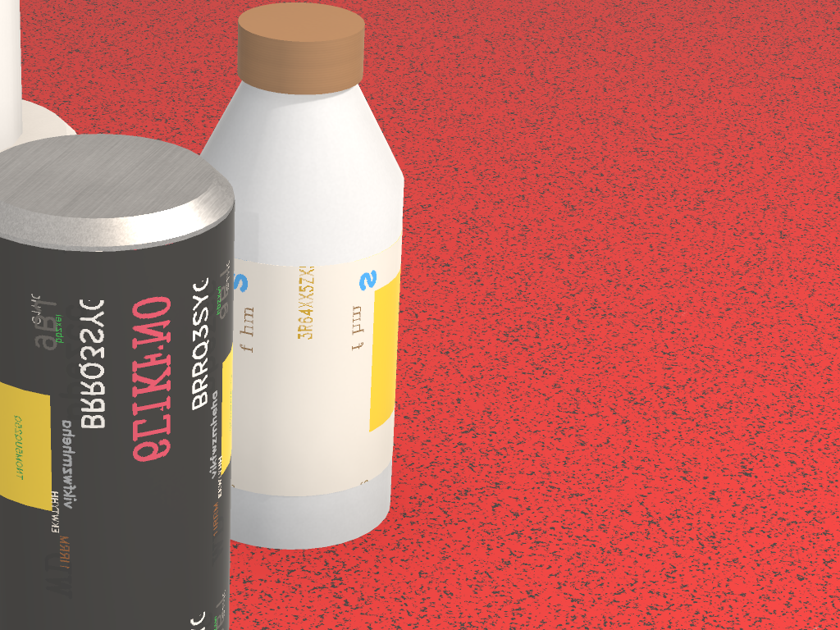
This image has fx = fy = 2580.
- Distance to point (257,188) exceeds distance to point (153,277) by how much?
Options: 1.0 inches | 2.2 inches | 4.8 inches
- 4.8 inches
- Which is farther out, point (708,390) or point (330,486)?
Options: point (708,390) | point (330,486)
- point (708,390)
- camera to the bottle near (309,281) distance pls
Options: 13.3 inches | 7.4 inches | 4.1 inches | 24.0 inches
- 24.0 inches
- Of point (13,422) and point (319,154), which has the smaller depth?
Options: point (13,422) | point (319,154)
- point (13,422)
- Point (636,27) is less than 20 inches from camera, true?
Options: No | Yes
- No
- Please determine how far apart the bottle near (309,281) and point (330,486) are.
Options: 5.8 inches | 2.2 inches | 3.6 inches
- 2.2 inches
